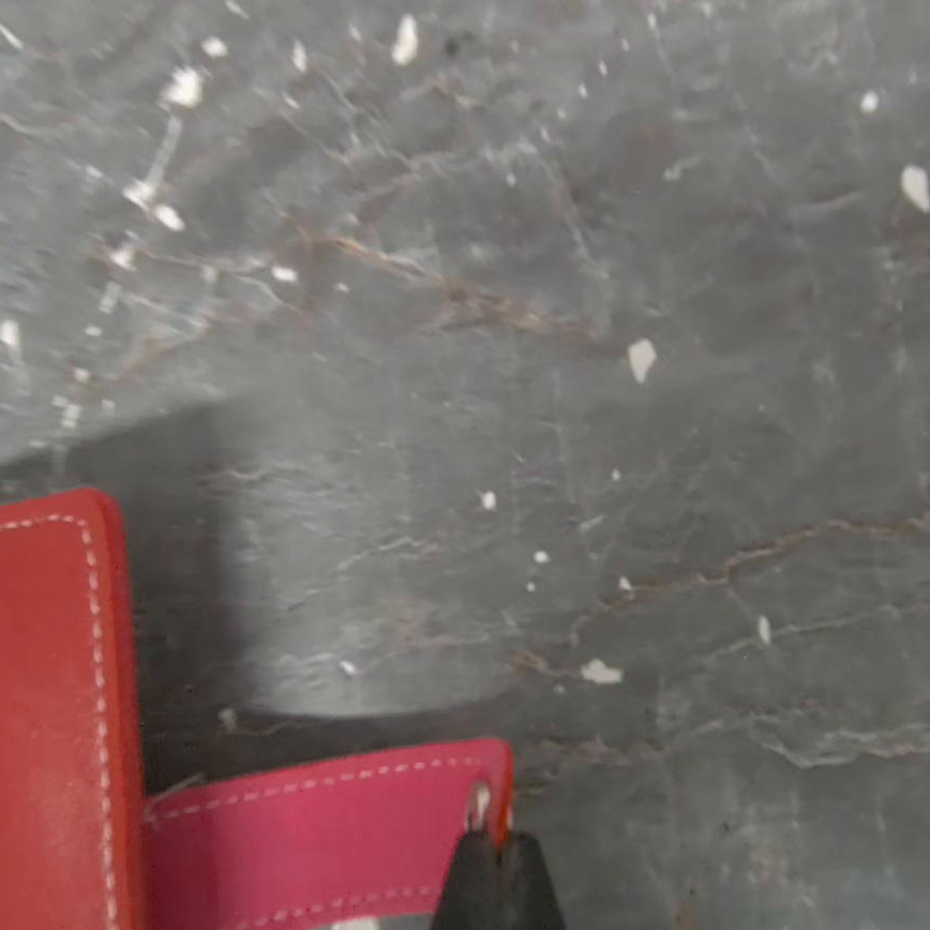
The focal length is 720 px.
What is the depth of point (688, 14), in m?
0.117
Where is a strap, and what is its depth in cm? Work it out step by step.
Position in the image: (314, 845)
Opposite edges: (313, 764), (346, 922)
Size in the image = √((346 - 313)² + (922 - 764)²) = 161 px
True size ≈ 2.2 cm
Distance from the camera = focal length · true size / size in the image = 720 · 2.2 / 161 = 9.8 cm
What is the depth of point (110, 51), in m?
0.120
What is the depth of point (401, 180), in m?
0.118
